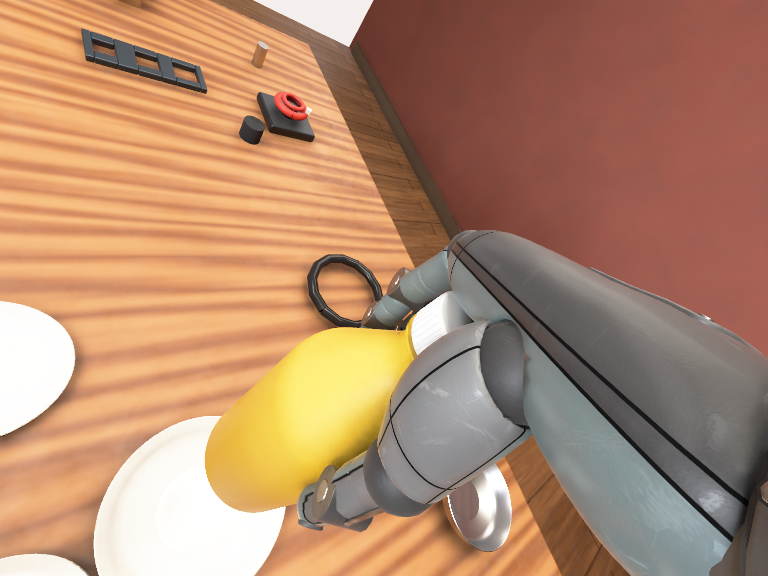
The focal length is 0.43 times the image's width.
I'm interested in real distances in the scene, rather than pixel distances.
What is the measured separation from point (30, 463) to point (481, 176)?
287.1 cm

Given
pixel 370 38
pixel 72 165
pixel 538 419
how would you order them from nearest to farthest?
pixel 538 419 → pixel 72 165 → pixel 370 38

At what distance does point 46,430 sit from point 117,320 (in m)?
0.16

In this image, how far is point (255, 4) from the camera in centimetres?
310.9

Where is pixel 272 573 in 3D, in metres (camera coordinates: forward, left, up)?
(0.490, 0.157, -0.403)

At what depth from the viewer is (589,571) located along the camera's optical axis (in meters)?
2.04

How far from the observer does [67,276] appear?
0.53 m

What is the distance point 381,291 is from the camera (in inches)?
33.83

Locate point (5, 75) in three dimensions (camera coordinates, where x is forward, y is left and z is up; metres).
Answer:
(0.622, 0.678, 0.380)

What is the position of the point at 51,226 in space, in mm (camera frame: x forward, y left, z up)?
(546, 523, 97)

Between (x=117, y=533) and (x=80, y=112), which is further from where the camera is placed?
(x=80, y=112)

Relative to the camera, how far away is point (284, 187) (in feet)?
2.91

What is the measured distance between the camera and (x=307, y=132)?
101.6 centimetres

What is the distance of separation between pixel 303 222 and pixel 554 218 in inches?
81.87

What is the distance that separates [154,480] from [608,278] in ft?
1.89

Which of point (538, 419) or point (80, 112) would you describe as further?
point (80, 112)

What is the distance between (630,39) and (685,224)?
44.08 inches

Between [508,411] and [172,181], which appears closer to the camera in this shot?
[508,411]

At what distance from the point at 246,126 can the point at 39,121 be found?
37.9cm

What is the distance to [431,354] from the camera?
0.10 meters

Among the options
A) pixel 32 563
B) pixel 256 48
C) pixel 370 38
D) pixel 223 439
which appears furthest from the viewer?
pixel 370 38

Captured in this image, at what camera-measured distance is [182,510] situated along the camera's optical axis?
0.46 m

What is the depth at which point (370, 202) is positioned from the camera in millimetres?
1073
